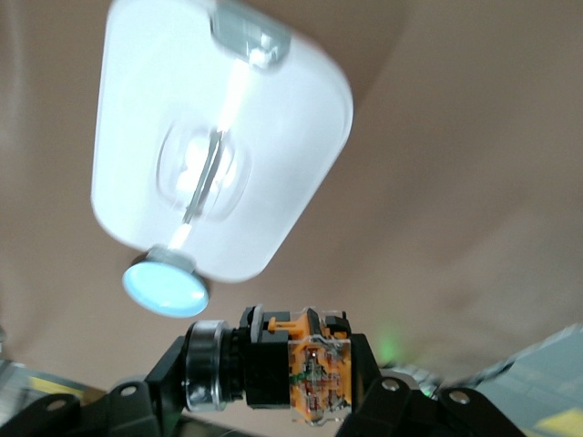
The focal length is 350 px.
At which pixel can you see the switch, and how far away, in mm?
(291, 368), 131 mm

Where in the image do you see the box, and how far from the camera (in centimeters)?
[228, 137], 35.9 centimeters

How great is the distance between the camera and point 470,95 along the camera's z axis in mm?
449

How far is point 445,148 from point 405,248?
20.3cm

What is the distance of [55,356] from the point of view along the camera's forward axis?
44.29 inches

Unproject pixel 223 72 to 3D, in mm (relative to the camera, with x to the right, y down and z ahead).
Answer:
(-63, -133, 316)

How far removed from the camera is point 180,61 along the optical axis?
31.5cm

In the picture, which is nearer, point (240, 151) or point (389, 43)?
point (240, 151)

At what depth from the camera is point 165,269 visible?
0.746 meters

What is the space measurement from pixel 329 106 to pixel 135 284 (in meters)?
0.664

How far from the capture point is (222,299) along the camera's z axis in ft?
2.632

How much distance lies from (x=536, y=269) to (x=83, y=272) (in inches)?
36.90

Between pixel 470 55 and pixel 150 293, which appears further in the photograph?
pixel 150 293

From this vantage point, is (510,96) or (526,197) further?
(526,197)

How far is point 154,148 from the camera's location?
37.8 centimetres

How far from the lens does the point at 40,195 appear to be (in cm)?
66.1

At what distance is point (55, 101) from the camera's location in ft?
1.732

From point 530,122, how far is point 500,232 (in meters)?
0.197

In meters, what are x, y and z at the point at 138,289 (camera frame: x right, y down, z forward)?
(-0.356, 0.159, 0.808)
